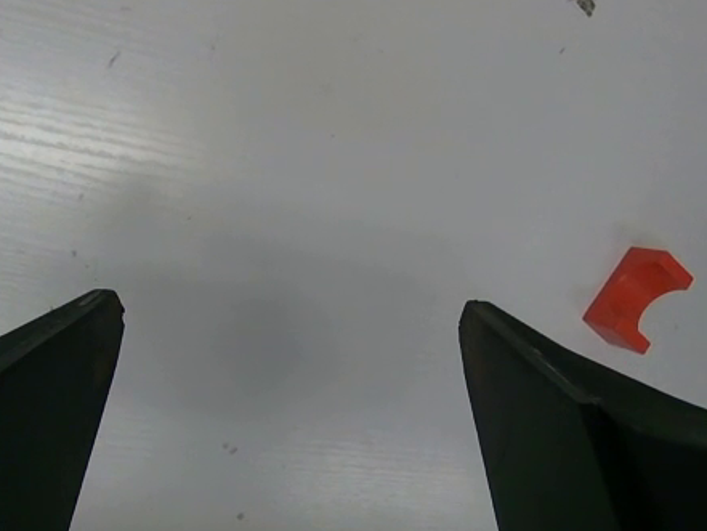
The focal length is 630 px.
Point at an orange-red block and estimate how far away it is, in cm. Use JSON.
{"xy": [650, 273], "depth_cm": 39.2}
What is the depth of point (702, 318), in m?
0.430
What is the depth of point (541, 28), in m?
0.378
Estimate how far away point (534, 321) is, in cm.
39.1
